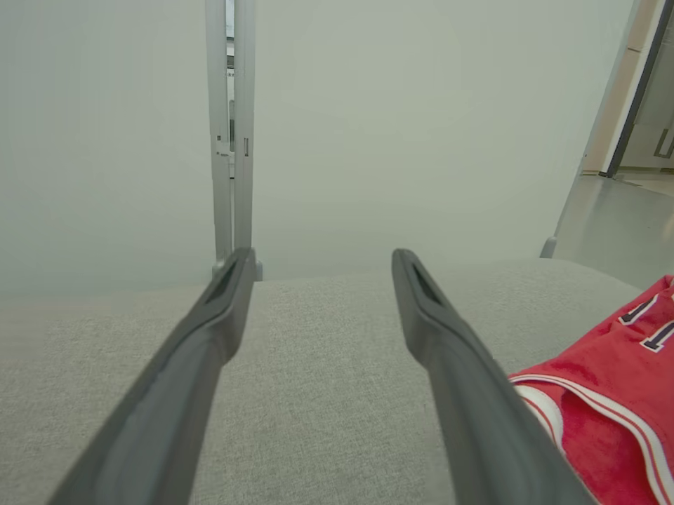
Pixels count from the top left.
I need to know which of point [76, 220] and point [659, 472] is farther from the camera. Point [76, 220], it's more distant.
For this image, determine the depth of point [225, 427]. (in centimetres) 23.7 cm, roughly.
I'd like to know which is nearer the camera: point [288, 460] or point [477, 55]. Point [288, 460], it seems.
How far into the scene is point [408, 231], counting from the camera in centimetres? The camera is 88.9 cm from point [408, 231].
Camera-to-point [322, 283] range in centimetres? It's roughly 46.1 cm from the lens.
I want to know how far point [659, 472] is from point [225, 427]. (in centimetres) The distance is about 27.2 cm.
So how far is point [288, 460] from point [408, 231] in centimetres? Roughly 72.4 cm.
